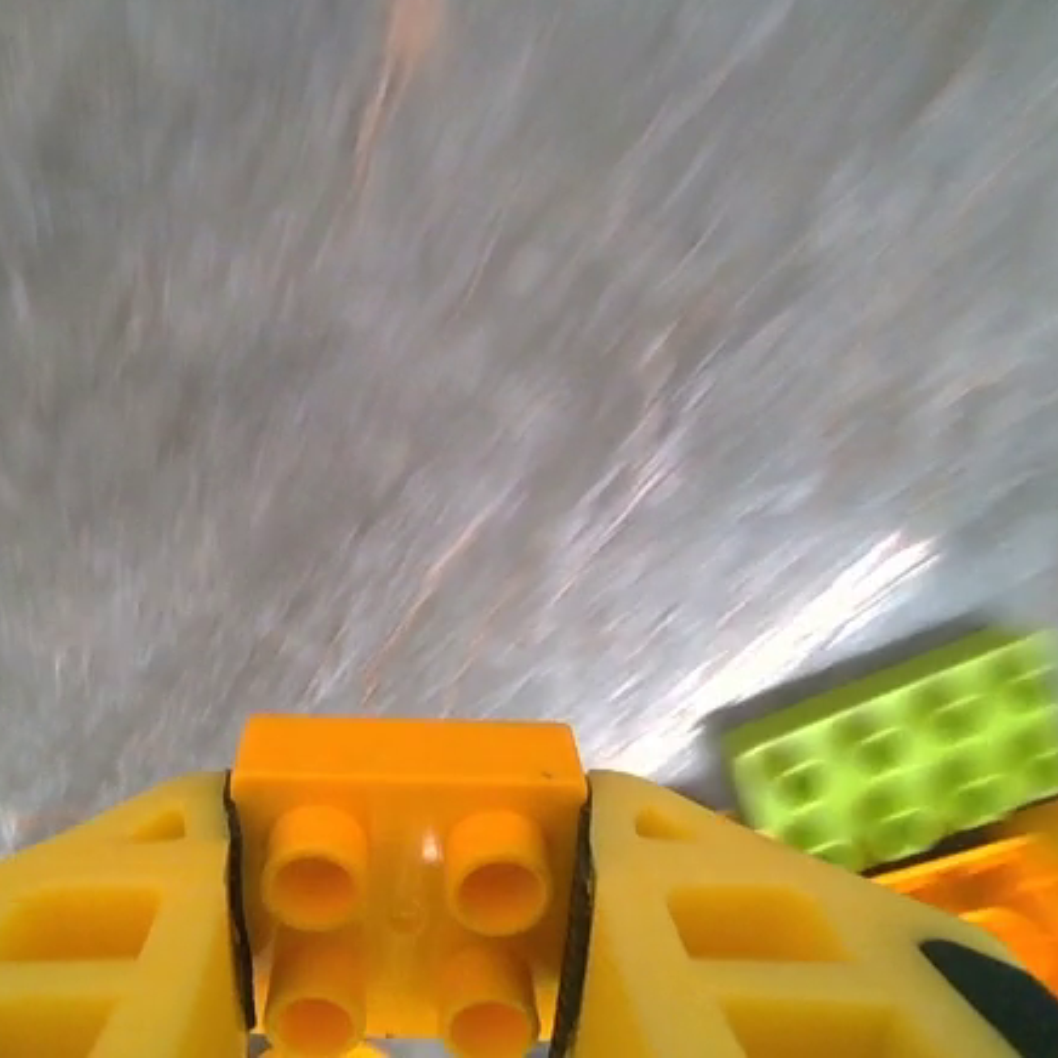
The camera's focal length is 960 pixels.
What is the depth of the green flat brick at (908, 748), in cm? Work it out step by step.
Physical span ≈ 3.1 cm
Opposite edges: (880, 673), (942, 836)
Apparent span = √((942 - 880)² + (836 - 673)²) = 174 px
Depth = focal length · physical span / apparent span = 960 · 3.1 / 174 = 17.1 cm
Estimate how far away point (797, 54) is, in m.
0.171
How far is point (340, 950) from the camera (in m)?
0.087
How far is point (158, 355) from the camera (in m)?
0.161
